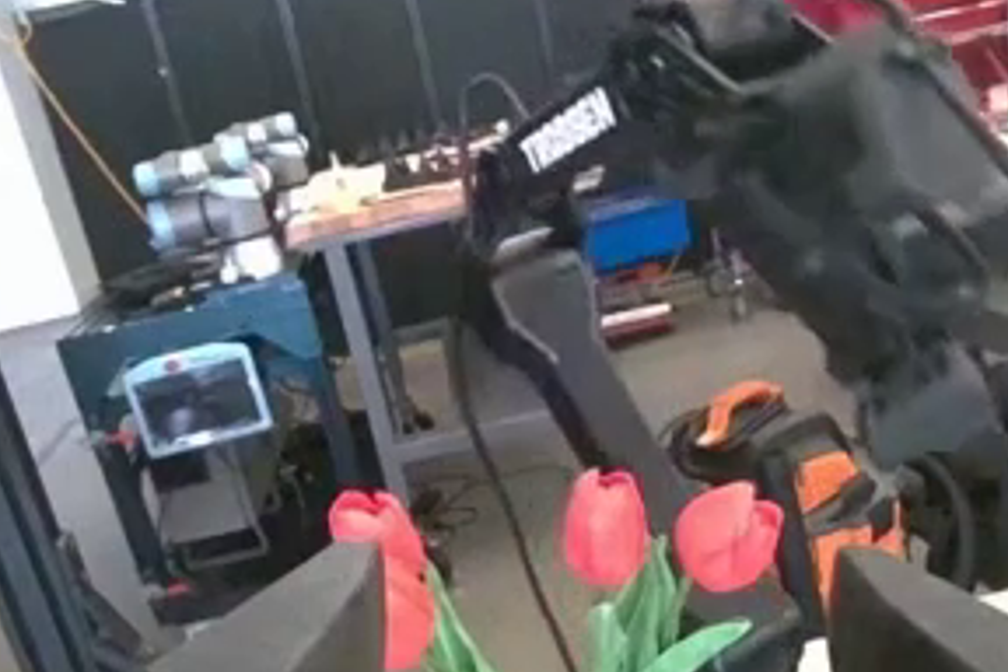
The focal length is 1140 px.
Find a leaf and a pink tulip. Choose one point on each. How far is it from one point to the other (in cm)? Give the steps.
Leaf: at (680, 663), depth ≈ 47.9 cm
Pink tulip: at (733, 523), depth ≈ 46.2 cm
Offset across the image ≈ 6.4 cm
Depth offset = 47.9 - 46.2 = 1.7 cm
Straight-line distance = √(offset across the image² + depth offset²) = √(6.4² + 1.7²) = 6.6 cm
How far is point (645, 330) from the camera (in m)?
4.259
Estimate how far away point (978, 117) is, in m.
0.461
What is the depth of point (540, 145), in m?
0.612
